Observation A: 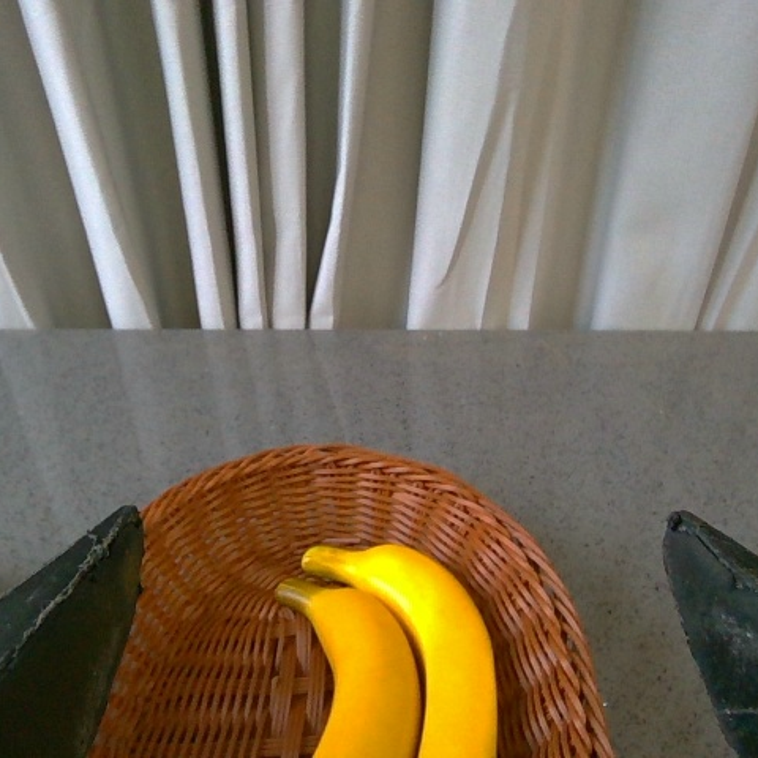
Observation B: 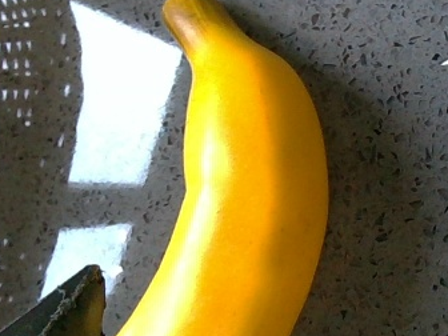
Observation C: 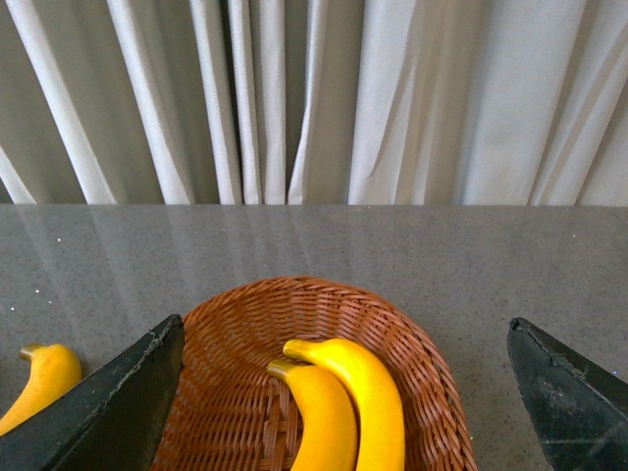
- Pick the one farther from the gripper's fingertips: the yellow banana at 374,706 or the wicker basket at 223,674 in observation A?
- The wicker basket.
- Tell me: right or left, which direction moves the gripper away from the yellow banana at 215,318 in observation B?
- Right.
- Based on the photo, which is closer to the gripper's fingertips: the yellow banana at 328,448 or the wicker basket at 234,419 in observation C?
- The yellow banana.
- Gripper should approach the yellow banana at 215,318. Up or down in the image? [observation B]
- Down.
